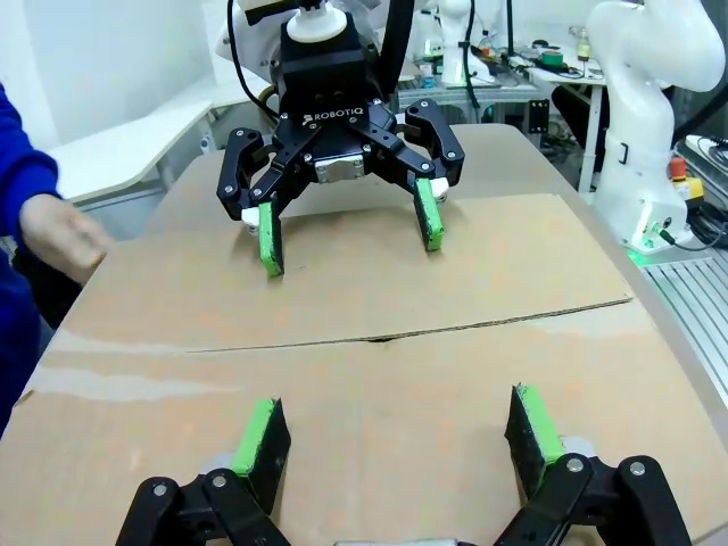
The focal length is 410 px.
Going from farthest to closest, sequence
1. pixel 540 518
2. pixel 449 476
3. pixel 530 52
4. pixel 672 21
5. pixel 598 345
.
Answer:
1. pixel 530 52
2. pixel 672 21
3. pixel 598 345
4. pixel 449 476
5. pixel 540 518

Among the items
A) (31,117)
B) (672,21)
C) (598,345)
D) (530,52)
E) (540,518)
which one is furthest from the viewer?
(530,52)

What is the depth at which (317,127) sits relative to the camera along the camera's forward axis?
249mm

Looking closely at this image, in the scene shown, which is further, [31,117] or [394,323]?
[31,117]

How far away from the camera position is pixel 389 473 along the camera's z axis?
128 mm

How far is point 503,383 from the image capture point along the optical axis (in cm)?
15.1

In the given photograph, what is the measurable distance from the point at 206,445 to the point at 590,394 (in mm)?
149

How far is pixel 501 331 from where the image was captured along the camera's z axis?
17.8 cm

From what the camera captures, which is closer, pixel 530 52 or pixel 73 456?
pixel 73 456

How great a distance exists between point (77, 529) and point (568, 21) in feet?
12.095

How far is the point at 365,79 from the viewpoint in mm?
241

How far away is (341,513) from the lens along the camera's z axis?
11.7 centimetres

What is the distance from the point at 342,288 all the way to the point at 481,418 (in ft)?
0.348

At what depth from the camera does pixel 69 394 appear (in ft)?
0.528

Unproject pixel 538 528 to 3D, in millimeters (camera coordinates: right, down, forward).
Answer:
(37, 53, 71)

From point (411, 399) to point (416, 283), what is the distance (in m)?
0.079

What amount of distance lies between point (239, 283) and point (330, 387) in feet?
0.336

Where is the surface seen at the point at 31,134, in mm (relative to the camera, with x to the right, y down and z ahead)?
(-1325, -575, 1185)

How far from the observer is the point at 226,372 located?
178 millimetres

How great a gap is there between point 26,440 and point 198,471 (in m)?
0.099

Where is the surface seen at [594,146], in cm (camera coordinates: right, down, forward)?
(109.2, -63.1, 168.0)

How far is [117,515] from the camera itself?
11.4cm

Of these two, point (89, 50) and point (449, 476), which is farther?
point (89, 50)
